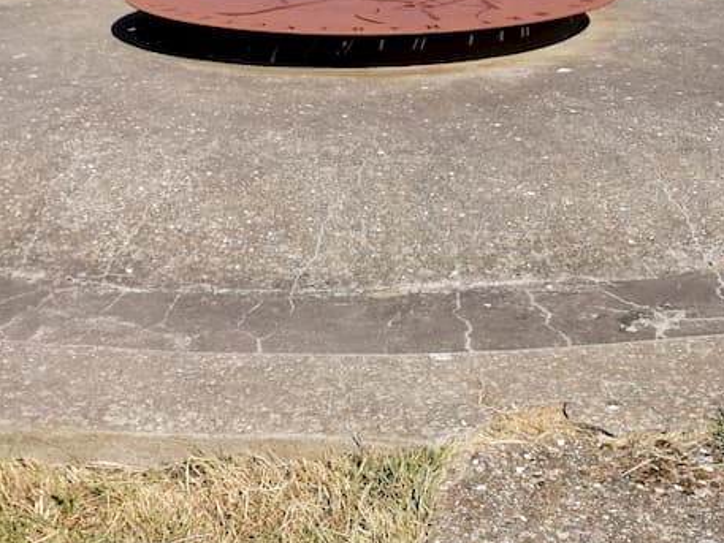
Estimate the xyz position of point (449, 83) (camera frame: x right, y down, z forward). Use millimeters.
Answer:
(561, -1214, 6812)

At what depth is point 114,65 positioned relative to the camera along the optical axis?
24.4 ft

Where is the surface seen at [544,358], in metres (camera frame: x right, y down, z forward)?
(0.62, 0.30, 3.58)

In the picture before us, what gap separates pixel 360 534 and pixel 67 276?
9.30 ft

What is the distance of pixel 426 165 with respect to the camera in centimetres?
572

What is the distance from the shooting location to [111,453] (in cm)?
324

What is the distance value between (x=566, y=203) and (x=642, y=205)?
39 cm

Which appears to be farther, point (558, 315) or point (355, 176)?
point (355, 176)

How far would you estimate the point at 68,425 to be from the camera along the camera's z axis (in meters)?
3.24

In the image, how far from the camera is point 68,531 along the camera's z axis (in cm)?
305

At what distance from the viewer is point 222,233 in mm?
5350

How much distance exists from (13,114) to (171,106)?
0.98 meters

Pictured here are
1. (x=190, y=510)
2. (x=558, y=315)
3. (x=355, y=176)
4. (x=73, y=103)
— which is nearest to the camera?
(x=190, y=510)

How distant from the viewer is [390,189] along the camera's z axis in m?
5.55

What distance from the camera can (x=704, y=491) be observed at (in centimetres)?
300

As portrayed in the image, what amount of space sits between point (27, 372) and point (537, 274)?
8.22 feet

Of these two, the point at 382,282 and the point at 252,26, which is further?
the point at 252,26

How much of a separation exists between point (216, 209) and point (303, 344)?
4.12 feet

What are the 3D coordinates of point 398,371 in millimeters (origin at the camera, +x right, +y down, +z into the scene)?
(122, 334, 3534)

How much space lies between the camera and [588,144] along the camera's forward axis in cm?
588

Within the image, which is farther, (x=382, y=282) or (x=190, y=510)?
(x=382, y=282)

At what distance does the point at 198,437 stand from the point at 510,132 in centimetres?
340

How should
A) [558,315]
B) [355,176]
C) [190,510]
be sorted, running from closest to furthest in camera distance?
1. [190,510]
2. [558,315]
3. [355,176]
